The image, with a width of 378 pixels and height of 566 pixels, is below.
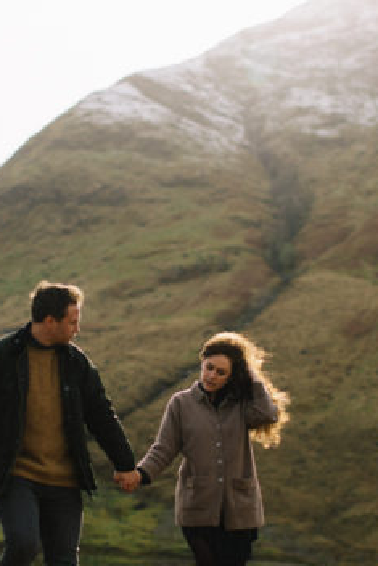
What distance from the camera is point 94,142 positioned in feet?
205

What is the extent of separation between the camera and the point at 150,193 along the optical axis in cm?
5485

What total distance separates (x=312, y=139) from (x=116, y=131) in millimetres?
17459

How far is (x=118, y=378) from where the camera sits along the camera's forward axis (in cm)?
3314

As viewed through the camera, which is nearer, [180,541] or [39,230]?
[180,541]

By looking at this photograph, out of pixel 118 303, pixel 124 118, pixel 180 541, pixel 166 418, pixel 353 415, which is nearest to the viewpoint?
pixel 166 418

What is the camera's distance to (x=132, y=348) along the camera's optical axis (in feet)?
119

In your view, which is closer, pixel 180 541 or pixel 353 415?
pixel 180 541

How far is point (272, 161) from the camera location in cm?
6222

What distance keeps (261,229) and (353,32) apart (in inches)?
1416

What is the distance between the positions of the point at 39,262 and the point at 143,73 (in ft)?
112

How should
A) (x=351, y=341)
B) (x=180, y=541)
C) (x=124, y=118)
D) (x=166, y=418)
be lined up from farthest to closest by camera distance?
(x=124, y=118) > (x=351, y=341) > (x=180, y=541) > (x=166, y=418)

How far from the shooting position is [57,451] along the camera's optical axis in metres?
4.38

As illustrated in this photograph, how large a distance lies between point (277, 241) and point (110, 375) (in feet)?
68.3

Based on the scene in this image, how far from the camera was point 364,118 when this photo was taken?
2461 inches

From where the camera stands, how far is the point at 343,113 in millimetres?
64364

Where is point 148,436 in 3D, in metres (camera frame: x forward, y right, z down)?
(29.11, -1.69, 6.45)

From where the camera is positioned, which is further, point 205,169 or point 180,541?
point 205,169

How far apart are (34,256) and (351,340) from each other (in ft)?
80.7

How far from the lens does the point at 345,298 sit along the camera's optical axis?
39406 millimetres

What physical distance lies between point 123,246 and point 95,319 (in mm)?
9672

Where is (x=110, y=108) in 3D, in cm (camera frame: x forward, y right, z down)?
(6742, -748, -1651)

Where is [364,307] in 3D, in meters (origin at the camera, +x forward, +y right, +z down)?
(37.88, 9.48, 1.36)
